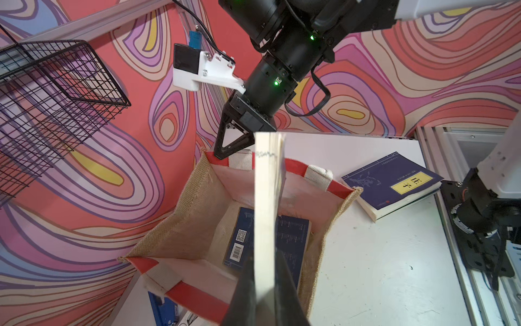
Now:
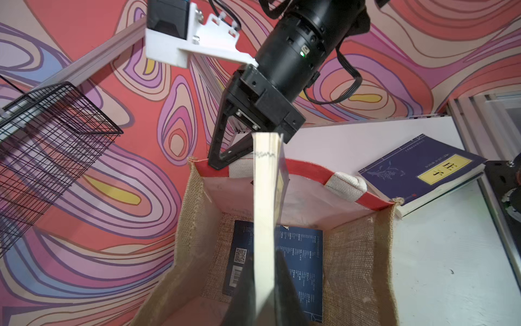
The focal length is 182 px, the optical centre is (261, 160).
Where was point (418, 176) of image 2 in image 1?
[391, 186]
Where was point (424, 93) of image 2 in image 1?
[399, 117]
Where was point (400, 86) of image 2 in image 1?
[381, 108]
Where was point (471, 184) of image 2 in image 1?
[430, 197]
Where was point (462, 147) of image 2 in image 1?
[425, 167]
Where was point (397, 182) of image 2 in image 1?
[373, 190]
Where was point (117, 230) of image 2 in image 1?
[94, 210]
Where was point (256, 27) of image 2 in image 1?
hidden
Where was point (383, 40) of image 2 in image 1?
[374, 66]
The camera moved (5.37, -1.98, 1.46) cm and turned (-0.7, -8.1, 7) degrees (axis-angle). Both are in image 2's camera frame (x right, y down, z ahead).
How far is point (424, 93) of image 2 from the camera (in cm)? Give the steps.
Same point in image 1: (399, 117)
Lens distortion: small
Corrected for the turn = (399, 117) rotated by (0.7, 8.1, -7) degrees = (438, 88)
Shift in x = 438 − 424 = 14 px
Pixels from centre = 438 − 261 = 177 px
Depth = (focal length × move right − pixels from centre × move ahead) / shift = (182 × 5.37 − 177 × 1.46) / 14 = (977.34 − 258.42) / 14 = 718.92 / 14 = 51.4 cm
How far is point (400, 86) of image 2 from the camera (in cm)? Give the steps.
Same point in image 1: (381, 108)
Lens distortion: small
Corrected for the turn = (381, 108) rotated by (0.7, 8.1, -7) degrees = (414, 82)
Shift in x = 414 − 400 = 14 px
Pixels from centre = 414 − 261 = 153 px
Depth = (focal length × move right − pixels from centre × move ahead) / shift = (182 × 5.37 − 153 × 1.46) / 14 = (977.34 − 223.38) / 14 = 753.96 / 14 = 53.9 cm
